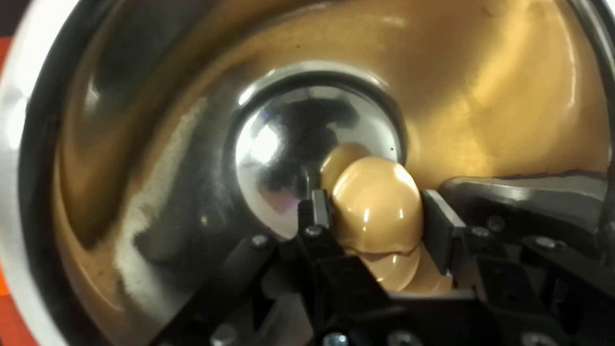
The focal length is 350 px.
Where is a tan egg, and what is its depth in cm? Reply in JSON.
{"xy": [375, 196], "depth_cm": 15.1}
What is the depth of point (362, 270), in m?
0.098
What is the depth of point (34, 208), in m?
0.110
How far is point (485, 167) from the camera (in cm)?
18.1
